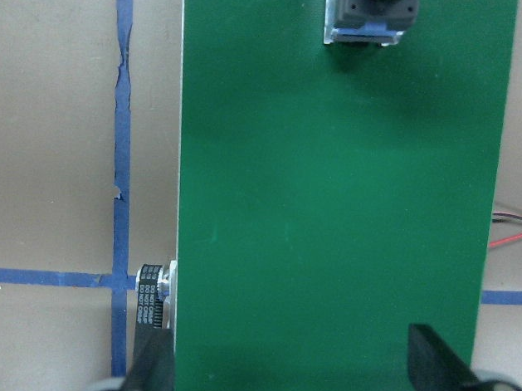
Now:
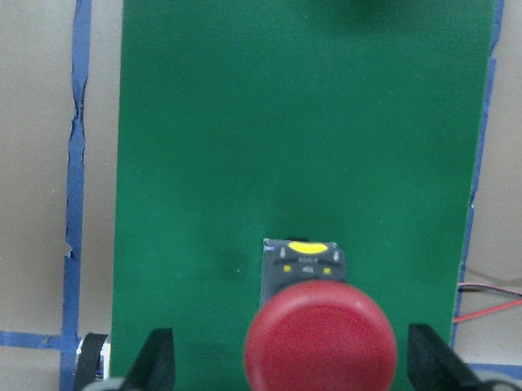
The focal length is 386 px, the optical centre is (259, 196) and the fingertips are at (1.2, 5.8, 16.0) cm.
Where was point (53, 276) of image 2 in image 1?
[103, 218]
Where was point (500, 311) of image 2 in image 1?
out of view
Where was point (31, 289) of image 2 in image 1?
[83, 230]
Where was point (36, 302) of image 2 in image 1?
[88, 243]
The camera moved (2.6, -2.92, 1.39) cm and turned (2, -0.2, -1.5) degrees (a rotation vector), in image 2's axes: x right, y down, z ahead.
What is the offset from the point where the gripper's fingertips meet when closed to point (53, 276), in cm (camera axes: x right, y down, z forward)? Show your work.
Same point in image 1: (103, 218)
Lens distortion: small
With the camera's turn undone = (103, 218) rotated by (-2, 0.2, 1.5) degrees = (103, 227)
Disparity in x = 103 - 53 = 50 px
Pixels from centre = 103 - 259 = -156 px
Depth = (focal length * move right - pixels from centre * move ahead) / disparity = (386 * 2.6 - (-156) * 1.39) / 50 = (1003.6 - (-216.84)) / 50 = 1220.44 / 50 = 24.4 cm
Right of the camera = (x - centre x) * depth / focal length = (53 - 259) * 24.4 / 386 = -13.0 cm
Down from the camera = (y - centre y) * depth / focal length = (276 - 196) * 24.4 / 386 = 5.1 cm
Offset = (right, down, depth) - fingertips = (-13.0, 5.1, 24.4) - (1.2, 5.8, 16.0) = (-14.2, -0.7, 8.4) cm
Between the fingers? no
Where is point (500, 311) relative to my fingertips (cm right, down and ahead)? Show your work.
Same point in image 1: out of view, so can't triangulate
Depth: about 24.2 cm
Right of the camera = (x - centre x) * depth / focal length = (500 - 259) * 24.2 / 386 = 15.1 cm
Down from the camera = (y - centre y) * depth / focal length = (311 - 196) * 24.2 / 386 = 7.2 cm
Offset = (right, down, depth) - fingertips = (15.1, 7.2, 24.2) - (1.2, 5.8, 16.0) = (13.9, 1.4, 8.2) cm
Between the fingers? no
